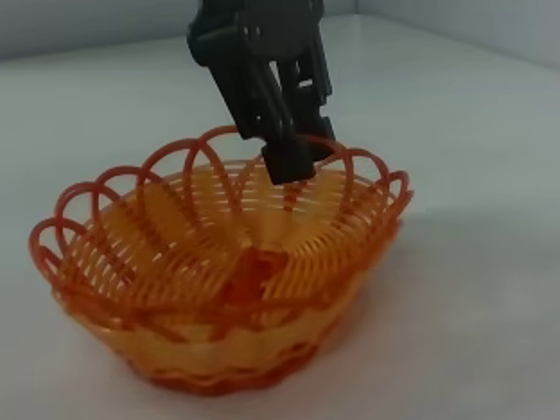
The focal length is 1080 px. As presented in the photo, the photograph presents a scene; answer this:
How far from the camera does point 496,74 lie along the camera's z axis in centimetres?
73.8

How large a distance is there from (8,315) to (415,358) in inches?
6.18

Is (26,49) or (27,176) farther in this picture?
(26,49)

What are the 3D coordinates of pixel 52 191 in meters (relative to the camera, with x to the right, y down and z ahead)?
(-0.115, -0.010, 0.549)

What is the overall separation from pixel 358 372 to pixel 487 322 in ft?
0.197

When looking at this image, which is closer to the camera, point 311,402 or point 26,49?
point 311,402

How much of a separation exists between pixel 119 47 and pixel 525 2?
318 millimetres

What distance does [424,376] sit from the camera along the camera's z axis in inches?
14.61

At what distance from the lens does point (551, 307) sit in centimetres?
41.5

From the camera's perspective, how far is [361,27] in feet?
2.947

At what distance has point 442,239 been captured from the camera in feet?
1.570

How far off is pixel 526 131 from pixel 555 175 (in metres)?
0.073

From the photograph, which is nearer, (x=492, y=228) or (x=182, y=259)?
(x=182, y=259)

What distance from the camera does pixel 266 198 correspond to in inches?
17.38

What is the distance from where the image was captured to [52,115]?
68.2 cm

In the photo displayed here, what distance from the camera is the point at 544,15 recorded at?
2.439 feet

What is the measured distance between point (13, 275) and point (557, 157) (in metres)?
0.290

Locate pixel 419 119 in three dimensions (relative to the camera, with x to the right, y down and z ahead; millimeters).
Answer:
(83, -54, 648)

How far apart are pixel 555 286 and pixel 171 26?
0.533 meters

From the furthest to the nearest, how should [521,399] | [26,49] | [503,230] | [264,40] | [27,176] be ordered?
[26,49] → [27,176] → [503,230] → [264,40] → [521,399]

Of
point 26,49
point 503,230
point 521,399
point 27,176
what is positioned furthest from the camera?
point 26,49

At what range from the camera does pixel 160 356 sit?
354mm

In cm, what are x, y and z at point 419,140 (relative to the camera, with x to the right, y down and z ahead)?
(7.7, -3.9, 60.7)
